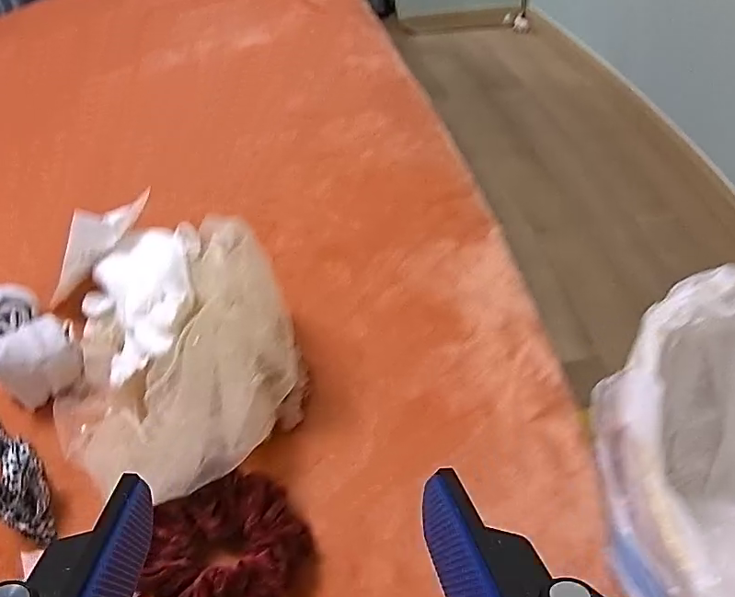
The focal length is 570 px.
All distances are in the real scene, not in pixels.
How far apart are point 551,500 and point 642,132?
55.11 inches

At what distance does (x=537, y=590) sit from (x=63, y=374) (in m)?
0.308

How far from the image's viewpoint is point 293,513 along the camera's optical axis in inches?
9.73

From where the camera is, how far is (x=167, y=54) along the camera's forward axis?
68.9cm

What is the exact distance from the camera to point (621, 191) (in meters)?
1.201

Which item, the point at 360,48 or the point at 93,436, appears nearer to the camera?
the point at 93,436

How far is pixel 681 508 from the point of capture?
0.207 metres

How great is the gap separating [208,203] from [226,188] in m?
0.022

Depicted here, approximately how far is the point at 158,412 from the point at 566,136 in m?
1.362

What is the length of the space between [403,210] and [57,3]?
4.125 feet

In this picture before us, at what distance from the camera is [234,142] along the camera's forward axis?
49.6cm

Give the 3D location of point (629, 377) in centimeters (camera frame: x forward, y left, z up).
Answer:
(25.6, -12.9, -3.6)

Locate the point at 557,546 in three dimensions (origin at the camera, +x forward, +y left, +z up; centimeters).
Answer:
(23.8, -9.2, -11.3)

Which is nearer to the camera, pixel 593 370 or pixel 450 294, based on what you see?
pixel 450 294

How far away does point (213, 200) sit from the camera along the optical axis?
437mm

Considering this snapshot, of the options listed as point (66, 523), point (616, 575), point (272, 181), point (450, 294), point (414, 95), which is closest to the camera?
point (616, 575)

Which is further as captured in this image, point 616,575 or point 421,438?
point 421,438

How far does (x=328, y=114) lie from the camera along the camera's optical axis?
51.2cm

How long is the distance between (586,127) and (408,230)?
3.969ft

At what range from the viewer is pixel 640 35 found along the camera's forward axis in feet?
4.176

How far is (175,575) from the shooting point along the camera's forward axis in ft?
0.708

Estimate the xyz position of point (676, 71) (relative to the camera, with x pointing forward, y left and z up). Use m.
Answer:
(1.174, -0.773, 0.561)

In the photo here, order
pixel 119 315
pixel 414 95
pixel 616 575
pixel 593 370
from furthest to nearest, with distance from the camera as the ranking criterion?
1. pixel 593 370
2. pixel 414 95
3. pixel 119 315
4. pixel 616 575
